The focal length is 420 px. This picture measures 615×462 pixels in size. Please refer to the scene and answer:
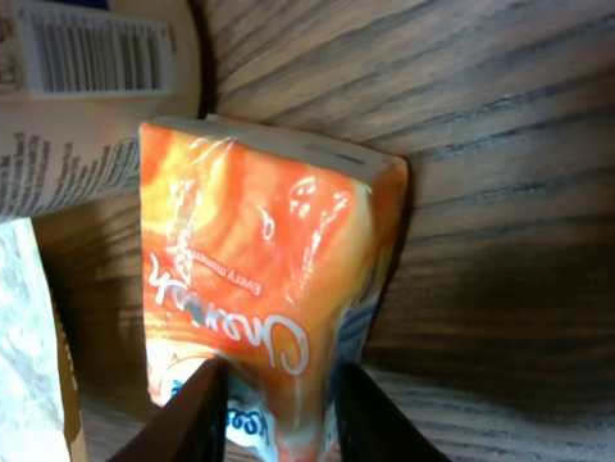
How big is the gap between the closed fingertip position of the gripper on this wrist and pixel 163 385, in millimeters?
30

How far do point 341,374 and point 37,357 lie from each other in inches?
4.91

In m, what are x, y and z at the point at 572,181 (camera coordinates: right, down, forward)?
(0.044, -0.008, 0.072)

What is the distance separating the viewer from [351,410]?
0.245 feet

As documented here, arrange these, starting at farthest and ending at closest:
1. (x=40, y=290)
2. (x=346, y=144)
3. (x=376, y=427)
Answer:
(x=40, y=290), (x=346, y=144), (x=376, y=427)

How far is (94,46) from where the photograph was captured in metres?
0.07

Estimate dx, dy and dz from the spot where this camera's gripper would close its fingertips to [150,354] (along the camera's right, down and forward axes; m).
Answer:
(-0.033, -0.005, 0.003)

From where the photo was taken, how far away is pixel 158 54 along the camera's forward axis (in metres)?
0.09

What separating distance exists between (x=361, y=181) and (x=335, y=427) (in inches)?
2.17

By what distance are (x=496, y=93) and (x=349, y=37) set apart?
0.03 meters

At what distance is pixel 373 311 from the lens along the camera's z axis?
0.09m

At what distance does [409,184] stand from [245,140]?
34 mm

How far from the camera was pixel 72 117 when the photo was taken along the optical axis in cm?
7.2

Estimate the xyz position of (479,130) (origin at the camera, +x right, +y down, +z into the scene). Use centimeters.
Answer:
(3.1, -1.8, 7.6)

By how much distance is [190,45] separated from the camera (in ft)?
0.30

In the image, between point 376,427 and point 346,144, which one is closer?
point 376,427

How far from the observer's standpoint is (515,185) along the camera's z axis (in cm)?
7.6

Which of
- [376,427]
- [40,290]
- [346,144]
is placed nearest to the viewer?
[376,427]

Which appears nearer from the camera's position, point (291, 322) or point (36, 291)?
point (291, 322)

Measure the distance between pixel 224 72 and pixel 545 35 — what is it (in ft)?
0.22

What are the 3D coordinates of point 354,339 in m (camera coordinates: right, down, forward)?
(0.010, 0.023, 0.088)

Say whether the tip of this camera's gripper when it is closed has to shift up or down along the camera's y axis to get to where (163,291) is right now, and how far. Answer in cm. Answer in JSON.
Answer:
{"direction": "up", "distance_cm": 2.1}

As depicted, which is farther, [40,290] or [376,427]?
[40,290]

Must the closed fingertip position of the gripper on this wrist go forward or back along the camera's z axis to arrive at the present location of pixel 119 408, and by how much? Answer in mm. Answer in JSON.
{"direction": "forward", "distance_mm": 84}

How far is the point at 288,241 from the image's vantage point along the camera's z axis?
0.231 feet

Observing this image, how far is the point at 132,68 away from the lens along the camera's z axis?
0.262ft

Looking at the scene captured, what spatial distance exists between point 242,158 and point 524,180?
5.0 centimetres
